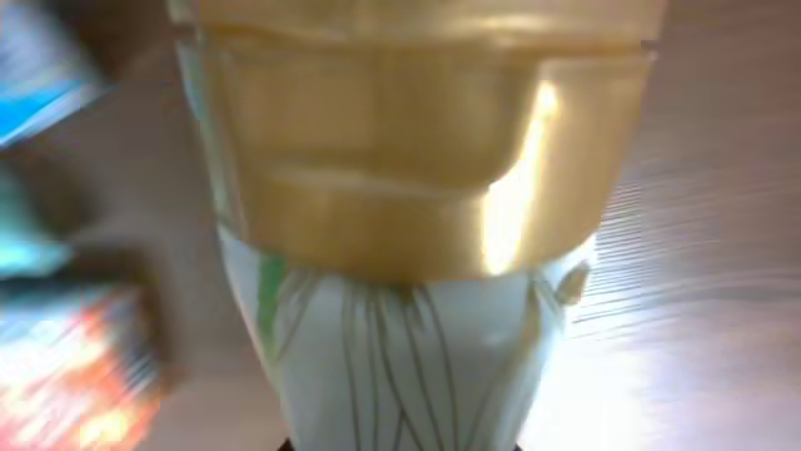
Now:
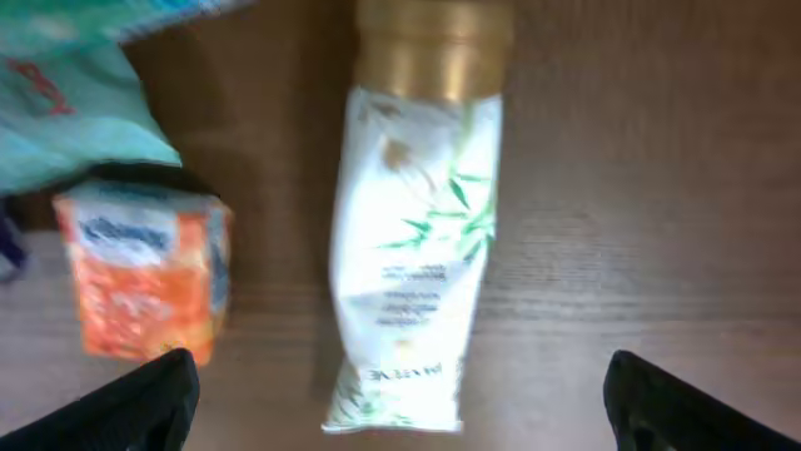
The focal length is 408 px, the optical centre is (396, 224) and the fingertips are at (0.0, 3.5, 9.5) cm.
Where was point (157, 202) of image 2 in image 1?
[58, 300]
